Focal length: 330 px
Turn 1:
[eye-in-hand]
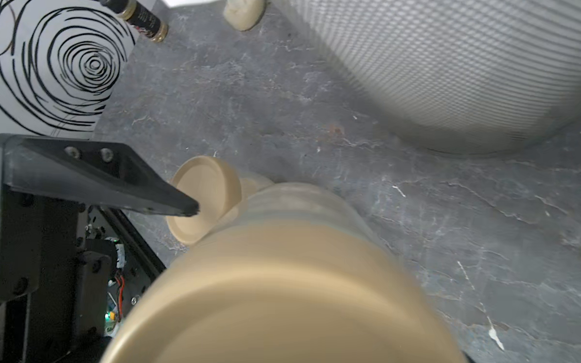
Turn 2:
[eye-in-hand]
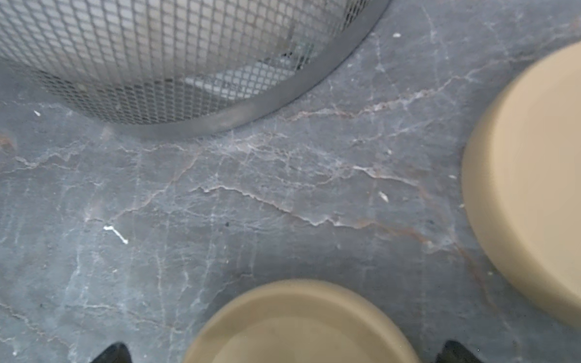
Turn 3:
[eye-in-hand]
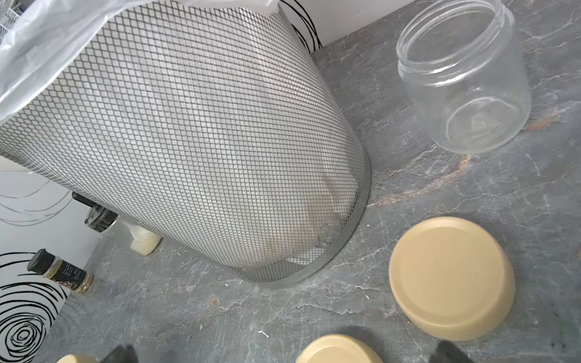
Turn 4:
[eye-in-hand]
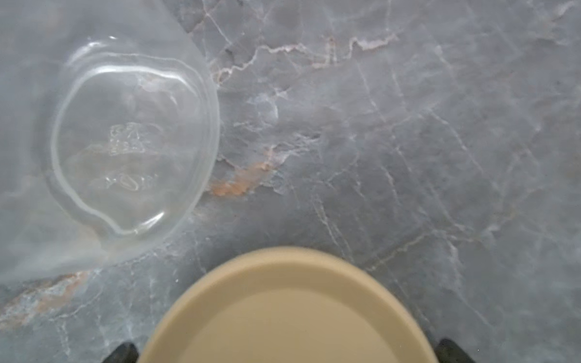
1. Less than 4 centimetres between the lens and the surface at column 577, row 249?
no
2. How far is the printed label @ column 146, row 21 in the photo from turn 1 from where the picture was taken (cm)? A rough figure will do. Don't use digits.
fifty-four centimetres
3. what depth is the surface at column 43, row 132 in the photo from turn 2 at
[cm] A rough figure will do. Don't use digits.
seventeen centimetres
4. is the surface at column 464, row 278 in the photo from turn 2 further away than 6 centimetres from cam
yes
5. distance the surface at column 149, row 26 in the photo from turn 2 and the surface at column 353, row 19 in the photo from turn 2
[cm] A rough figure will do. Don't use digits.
eight centimetres
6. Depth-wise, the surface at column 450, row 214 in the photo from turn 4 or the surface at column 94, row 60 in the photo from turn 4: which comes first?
the surface at column 450, row 214 in the photo from turn 4
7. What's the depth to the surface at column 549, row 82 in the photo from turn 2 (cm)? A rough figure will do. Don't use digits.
ten centimetres
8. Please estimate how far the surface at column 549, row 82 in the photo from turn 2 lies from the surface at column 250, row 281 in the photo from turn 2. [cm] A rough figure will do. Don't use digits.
twelve centimetres
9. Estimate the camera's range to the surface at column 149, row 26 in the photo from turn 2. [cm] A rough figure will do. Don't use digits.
ten centimetres
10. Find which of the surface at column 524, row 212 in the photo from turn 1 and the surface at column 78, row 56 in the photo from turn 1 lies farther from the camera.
the surface at column 78, row 56 in the photo from turn 1
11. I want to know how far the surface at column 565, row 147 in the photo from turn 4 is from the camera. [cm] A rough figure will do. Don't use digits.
ten centimetres
